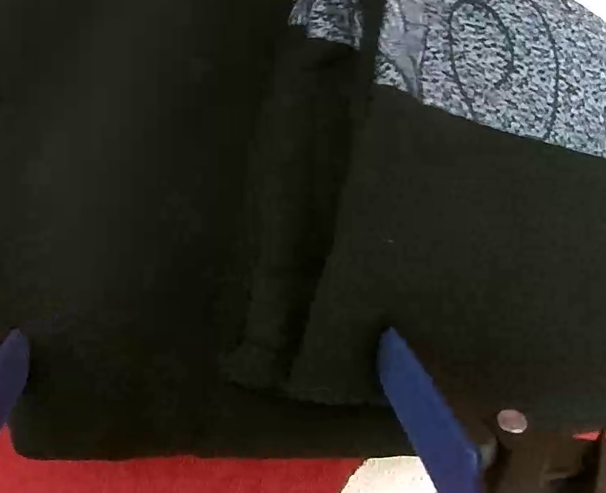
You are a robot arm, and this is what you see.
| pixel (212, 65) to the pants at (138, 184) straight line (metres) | 0.04 |
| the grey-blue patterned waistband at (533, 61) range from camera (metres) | 0.14 |
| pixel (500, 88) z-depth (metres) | 0.14 |
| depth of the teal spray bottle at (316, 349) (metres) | teal spray bottle not found |
